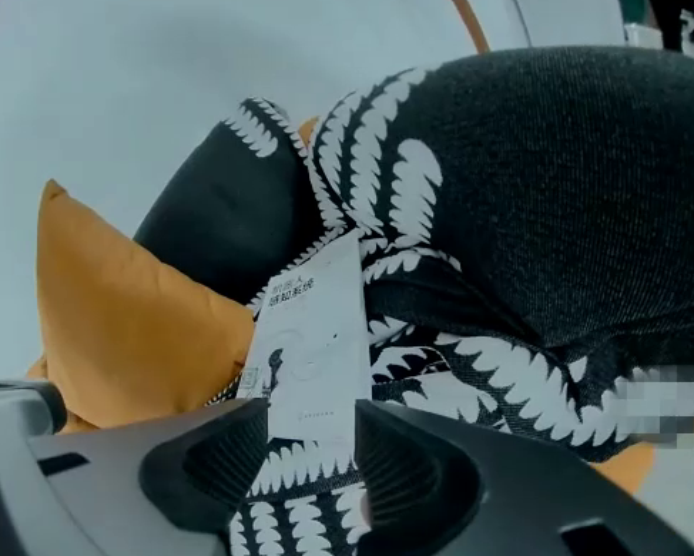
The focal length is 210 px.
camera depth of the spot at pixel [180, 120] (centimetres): 29.3
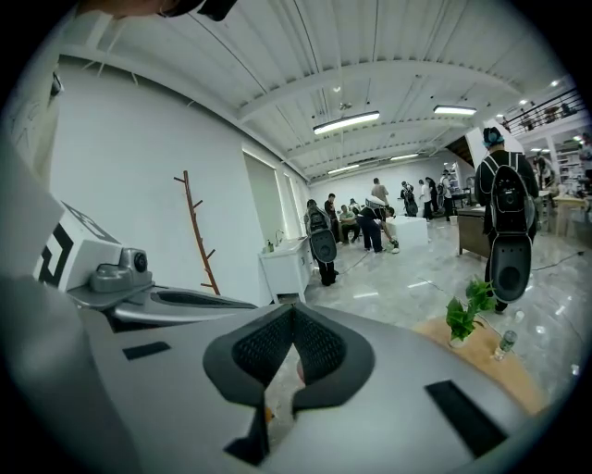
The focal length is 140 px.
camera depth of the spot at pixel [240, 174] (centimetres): 203.2
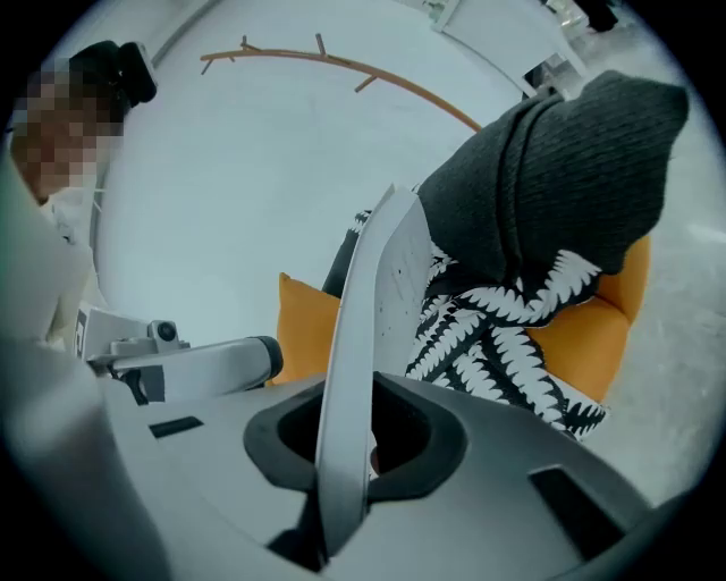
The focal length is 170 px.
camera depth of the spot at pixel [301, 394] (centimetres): 7.5
